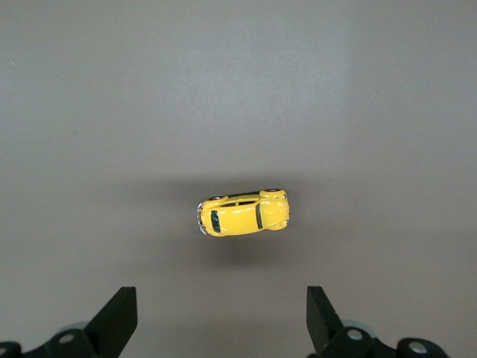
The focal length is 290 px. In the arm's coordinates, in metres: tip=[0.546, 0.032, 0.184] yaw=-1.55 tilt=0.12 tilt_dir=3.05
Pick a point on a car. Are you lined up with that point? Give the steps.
Car: pixel (242, 212)
Spot straight below the gripper: (233, 207)
Error right in the picture ~ 0.011 m
Error up in the picture ~ -0.006 m
Picture right, in the arm's axes = (cos(yaw), sin(yaw)) = (cos(-1.55), sin(-1.55)) = (0.021, -1.000)
Picture up, in the arm's axes = (-sin(yaw), cos(yaw)) = (1.000, 0.021)
Move = error right * picture right + error up * picture up = 0.011 * (0.021, -1.000) + (-0.006) * (1.000, 0.021) = (-0.006, -0.011) m
Goal = tip + move = (0.546, 0.032) + (-0.006, -0.011) = (0.540, 0.021) m
Length of the move = sqrt((-0.006)**2 + (-0.011)**2) = 0.013 m
Lined up (within 0.02 m)? 0.013 < 0.02, so yes
